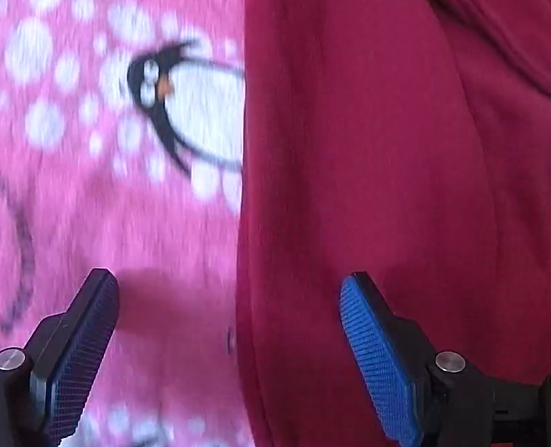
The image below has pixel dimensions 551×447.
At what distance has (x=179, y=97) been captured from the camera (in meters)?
0.14

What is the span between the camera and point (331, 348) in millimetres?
143

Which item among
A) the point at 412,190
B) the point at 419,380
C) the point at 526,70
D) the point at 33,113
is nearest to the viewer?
the point at 419,380

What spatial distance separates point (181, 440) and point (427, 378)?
8.7cm

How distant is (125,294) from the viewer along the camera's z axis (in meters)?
0.12

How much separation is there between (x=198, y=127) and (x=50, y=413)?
0.11 metres

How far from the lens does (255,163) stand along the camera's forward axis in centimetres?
14.3

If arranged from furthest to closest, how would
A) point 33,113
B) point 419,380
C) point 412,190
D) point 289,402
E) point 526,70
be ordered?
point 526,70 > point 412,190 > point 289,402 > point 33,113 > point 419,380

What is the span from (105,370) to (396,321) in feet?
0.28

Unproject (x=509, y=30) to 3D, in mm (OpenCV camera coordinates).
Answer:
(180, -136, 253)

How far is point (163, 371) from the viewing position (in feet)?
0.41

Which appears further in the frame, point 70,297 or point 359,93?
point 359,93

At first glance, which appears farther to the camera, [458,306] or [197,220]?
[458,306]

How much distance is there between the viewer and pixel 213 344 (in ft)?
0.45

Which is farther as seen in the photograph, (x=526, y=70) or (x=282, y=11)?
(x=526, y=70)

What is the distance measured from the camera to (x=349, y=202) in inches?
6.09

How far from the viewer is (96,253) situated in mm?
119

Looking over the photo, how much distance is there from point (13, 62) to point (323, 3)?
0.13m

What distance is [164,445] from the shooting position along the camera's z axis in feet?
0.40

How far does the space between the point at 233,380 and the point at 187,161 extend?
78mm

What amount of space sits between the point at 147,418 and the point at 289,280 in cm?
6.6

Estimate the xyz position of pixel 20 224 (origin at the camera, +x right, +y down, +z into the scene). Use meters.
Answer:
(-0.075, 0.002, 0.107)

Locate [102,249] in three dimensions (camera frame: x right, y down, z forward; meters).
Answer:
(-0.053, 0.009, 0.120)
